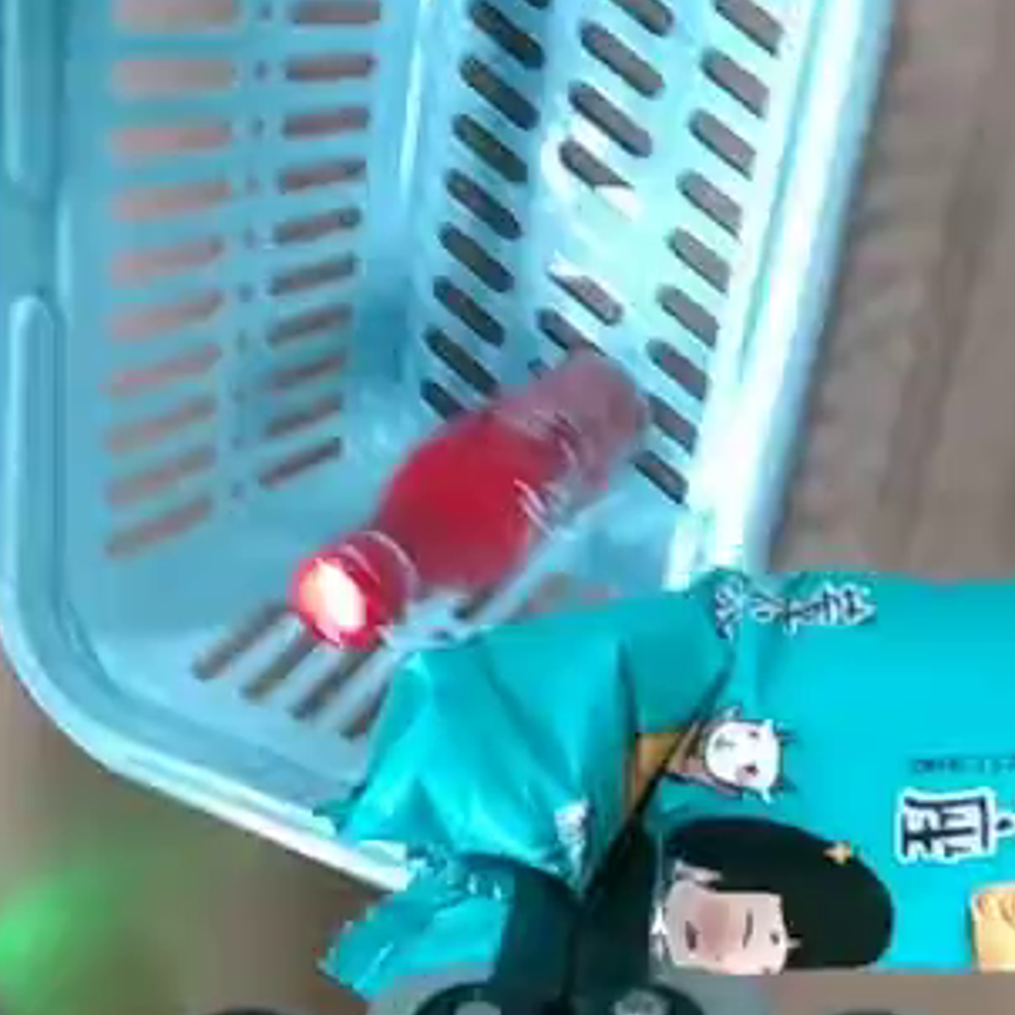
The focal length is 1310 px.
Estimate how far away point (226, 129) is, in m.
0.415
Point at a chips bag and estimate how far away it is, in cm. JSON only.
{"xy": [804, 794], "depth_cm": 15.0}
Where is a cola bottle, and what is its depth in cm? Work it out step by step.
Location: (468, 495)
Opposite edges: (412, 451), (526, 565)
Apparent span = √((526 − 412)² + (565 − 451)²) = 161 px
Real span ≈ 5.1 cm
Distance = focal length × real span / apparent span = 1310 × 5.1 / 161 = 41.5 cm
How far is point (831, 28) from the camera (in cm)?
26.6
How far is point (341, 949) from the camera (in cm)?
14.6
